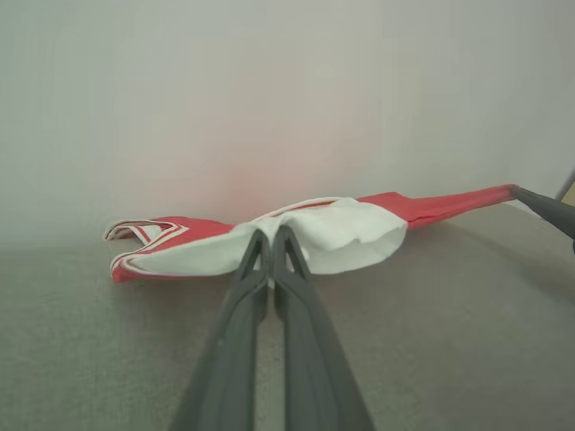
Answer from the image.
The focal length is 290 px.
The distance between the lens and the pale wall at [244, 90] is 40 cm.
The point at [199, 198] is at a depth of 44 cm.
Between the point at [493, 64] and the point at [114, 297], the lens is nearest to the point at [114, 297].
